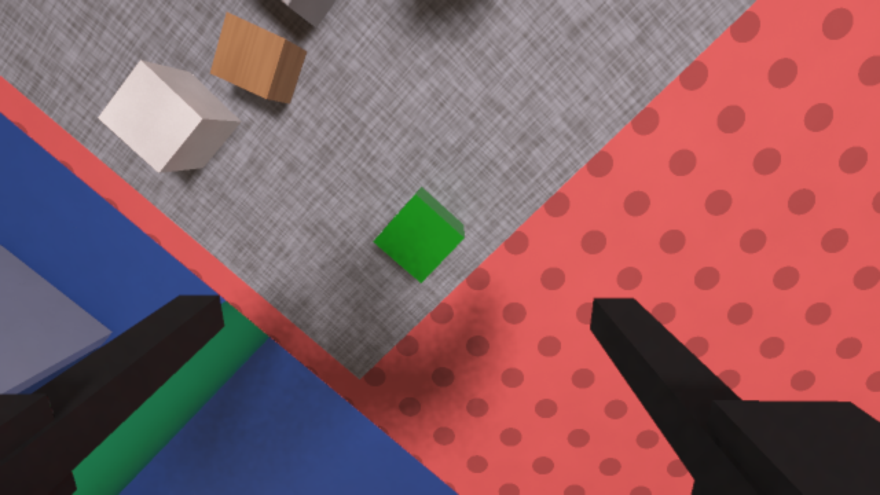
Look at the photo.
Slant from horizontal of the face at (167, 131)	0°
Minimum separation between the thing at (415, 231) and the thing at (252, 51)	89 mm
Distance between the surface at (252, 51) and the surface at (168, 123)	56 mm
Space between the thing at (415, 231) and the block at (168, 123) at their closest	105 mm
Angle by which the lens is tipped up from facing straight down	15°
